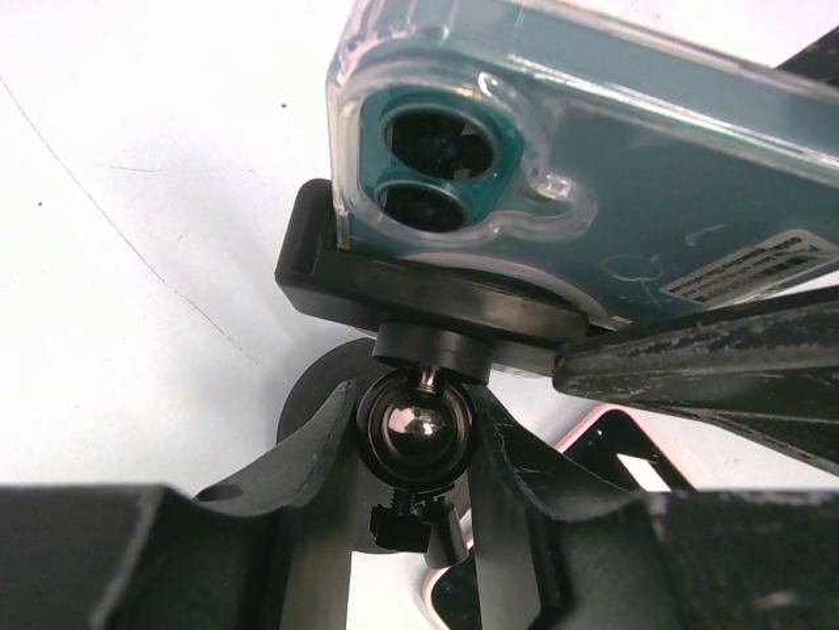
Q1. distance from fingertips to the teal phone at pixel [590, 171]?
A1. 8.7 cm

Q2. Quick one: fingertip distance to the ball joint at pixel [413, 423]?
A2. 4.2 cm

